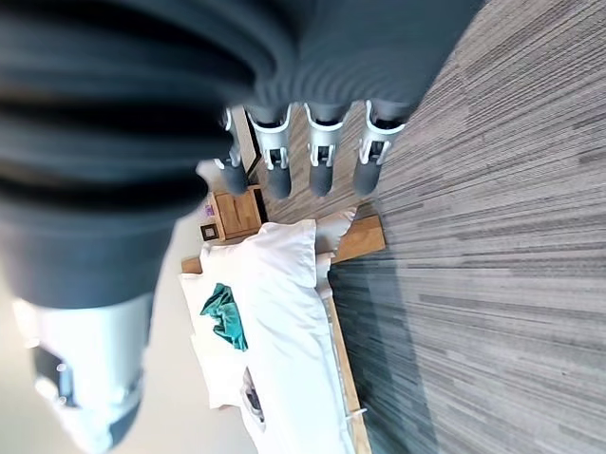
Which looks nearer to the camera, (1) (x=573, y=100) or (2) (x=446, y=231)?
(1) (x=573, y=100)

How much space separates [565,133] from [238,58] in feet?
2.36

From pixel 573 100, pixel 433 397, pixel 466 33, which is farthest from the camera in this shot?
pixel 433 397

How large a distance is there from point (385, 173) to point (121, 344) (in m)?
1.03

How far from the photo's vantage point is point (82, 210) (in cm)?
6.3

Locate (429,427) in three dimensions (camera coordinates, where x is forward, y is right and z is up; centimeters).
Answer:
(108.3, 47.2, -74.9)

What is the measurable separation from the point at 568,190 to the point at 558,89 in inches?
7.31

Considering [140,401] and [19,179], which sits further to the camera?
[140,401]

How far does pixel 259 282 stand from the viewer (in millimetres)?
877

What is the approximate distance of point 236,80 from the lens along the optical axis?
6.7 cm

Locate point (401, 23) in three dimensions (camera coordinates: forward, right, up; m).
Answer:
(0.066, 0.021, 0.043)

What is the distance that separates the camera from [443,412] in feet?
3.29

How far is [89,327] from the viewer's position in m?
0.09

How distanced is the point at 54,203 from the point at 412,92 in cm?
9.8

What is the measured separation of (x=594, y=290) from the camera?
0.57 metres

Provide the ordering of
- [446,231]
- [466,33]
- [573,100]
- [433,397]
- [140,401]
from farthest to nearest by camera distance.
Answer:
[433,397]
[446,231]
[466,33]
[573,100]
[140,401]

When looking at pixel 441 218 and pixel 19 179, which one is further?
pixel 441 218

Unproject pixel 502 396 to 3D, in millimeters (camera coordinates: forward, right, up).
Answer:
(784, 532, -452)

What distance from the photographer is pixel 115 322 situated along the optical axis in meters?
0.09

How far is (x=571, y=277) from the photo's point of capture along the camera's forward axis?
601mm

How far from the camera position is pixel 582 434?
2.015 feet

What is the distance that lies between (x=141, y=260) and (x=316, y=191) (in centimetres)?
13.8

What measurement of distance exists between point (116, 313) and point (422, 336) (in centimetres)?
110.9
